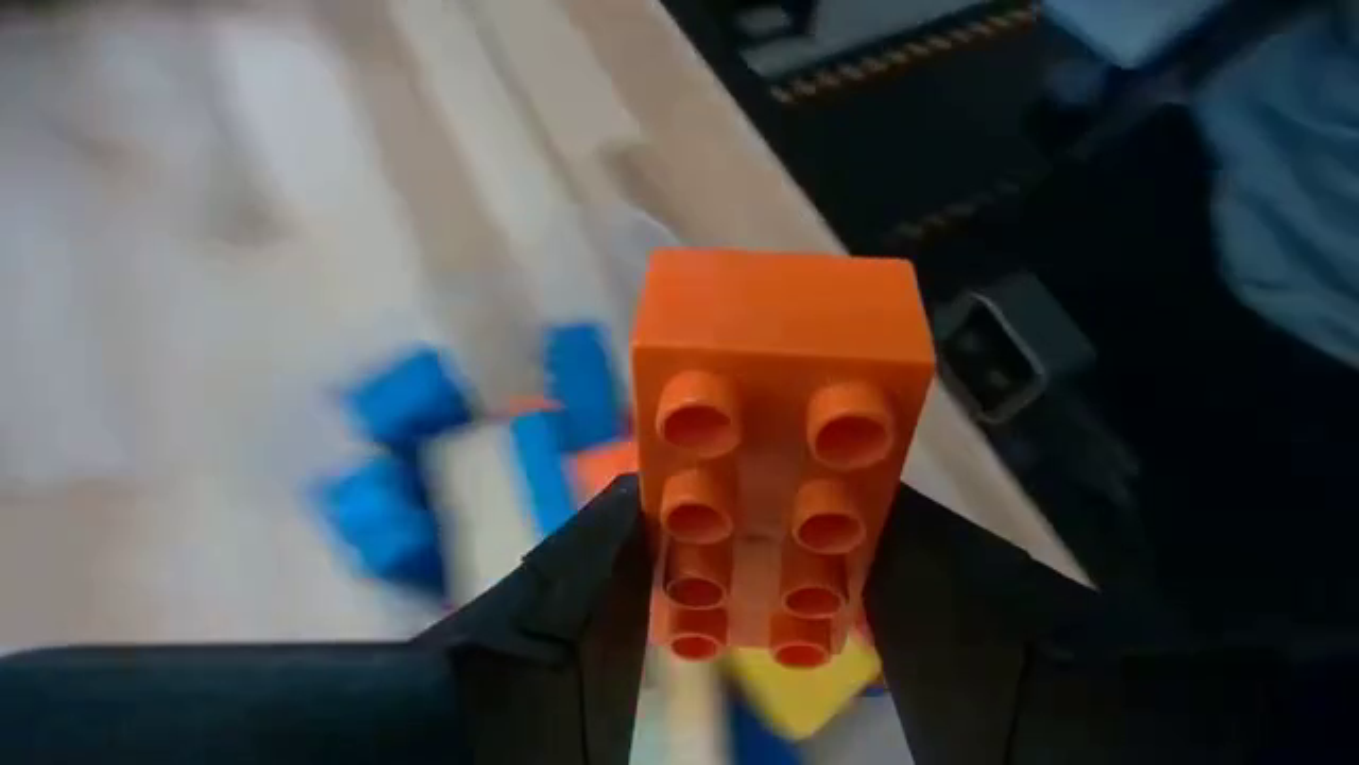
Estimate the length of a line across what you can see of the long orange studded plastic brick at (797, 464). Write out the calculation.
Actual span ≈ 3.0 cm
Opposite edges: (637, 455), (900, 471)
Span in the image = √((900 - 637)² + (471 - 455)²) = 263 px
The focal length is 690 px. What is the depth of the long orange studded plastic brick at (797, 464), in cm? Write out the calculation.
Depth = focal length · actual span / span in the image = 690 · 3.0 / 263 = 7.9 cm
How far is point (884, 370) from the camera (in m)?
0.071
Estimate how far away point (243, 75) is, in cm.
36.6
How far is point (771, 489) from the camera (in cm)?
8.4
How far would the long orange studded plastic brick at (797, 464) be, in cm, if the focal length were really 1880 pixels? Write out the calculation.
Depth = focal length · actual span / span in the image = 1880 · 3.0 / 263 = 21.4 cm
